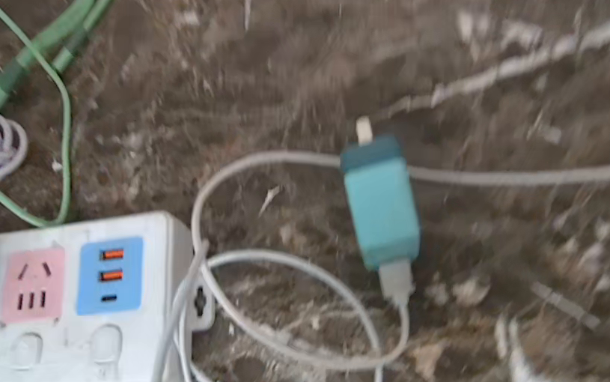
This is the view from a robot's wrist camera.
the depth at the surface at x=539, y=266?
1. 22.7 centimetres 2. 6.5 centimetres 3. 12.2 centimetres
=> 1. 22.7 centimetres
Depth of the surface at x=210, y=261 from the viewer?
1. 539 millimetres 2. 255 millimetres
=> 2. 255 millimetres
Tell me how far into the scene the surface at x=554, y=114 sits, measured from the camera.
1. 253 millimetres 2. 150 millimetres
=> 1. 253 millimetres
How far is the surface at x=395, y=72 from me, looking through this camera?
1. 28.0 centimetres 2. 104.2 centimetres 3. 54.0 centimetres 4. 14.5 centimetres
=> 1. 28.0 centimetres
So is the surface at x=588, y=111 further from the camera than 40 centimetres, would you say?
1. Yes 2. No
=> 2. No
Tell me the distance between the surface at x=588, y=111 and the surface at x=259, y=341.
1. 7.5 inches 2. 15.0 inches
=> 1. 7.5 inches
